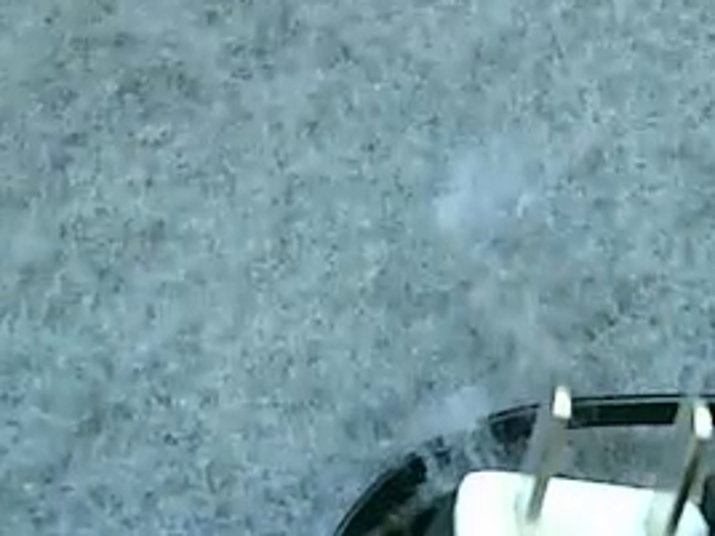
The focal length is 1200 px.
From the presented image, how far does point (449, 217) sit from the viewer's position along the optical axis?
181 millimetres

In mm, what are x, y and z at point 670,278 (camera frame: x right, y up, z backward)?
(44, -1, -165)

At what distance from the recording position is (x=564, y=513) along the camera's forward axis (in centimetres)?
11.3

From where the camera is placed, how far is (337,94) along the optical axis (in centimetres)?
19.3

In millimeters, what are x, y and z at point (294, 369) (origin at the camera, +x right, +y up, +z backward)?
(-9, -15, -184)

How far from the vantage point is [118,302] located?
0.652 ft

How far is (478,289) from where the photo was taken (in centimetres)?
17.6

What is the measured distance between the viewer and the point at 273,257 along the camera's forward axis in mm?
190

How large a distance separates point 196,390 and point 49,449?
0.026 m

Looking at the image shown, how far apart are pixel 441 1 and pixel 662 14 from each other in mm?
35

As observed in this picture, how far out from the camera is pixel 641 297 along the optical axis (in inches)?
6.54

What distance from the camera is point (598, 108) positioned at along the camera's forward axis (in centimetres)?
17.6

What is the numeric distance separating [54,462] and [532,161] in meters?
0.088

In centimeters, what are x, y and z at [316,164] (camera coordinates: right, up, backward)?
(-0.6, 1.6, -19.1)

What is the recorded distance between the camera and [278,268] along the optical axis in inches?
7.46

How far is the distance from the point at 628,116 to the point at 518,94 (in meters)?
0.017
